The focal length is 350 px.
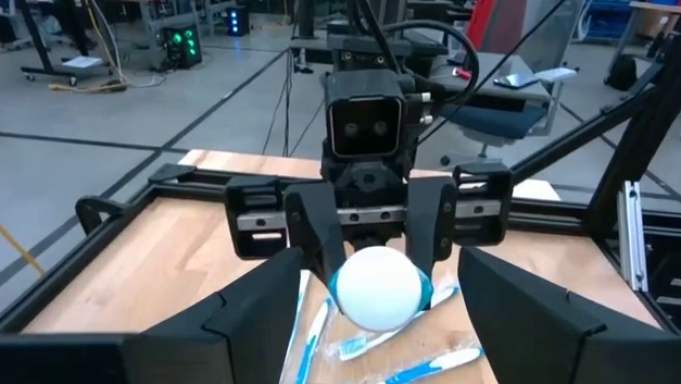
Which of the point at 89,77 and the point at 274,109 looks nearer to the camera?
the point at 274,109

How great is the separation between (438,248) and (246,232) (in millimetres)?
125

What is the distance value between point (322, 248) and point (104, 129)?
321.8cm

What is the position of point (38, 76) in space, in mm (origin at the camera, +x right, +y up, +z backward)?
(-3177, 1212, -3727)

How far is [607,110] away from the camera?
17.85 inches

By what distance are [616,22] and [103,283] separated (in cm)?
697.2

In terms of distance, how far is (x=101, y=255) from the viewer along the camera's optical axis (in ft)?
1.54

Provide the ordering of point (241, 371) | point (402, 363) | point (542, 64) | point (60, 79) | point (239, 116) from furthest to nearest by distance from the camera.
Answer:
point (60, 79)
point (239, 116)
point (542, 64)
point (402, 363)
point (241, 371)

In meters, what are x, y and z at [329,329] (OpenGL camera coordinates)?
(-0.012, -0.152, -0.389)

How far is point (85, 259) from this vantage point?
45.1 cm

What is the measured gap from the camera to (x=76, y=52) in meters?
3.99

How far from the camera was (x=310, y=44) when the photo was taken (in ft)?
3.53

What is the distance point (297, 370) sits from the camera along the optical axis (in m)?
0.35

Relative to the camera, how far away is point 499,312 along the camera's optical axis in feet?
0.27

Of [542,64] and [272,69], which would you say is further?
[272,69]

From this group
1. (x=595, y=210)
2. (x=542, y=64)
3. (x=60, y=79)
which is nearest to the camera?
(x=595, y=210)

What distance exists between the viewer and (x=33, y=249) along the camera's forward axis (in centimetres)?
165.4

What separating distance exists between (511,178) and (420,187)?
0.06 meters

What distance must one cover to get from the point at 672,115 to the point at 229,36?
586.1cm

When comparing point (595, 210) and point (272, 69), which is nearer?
point (595, 210)

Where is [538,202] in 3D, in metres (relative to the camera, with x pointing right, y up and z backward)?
(0.336, -0.019, -0.591)

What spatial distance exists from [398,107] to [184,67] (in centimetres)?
482.9

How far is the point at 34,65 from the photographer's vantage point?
153.36 inches
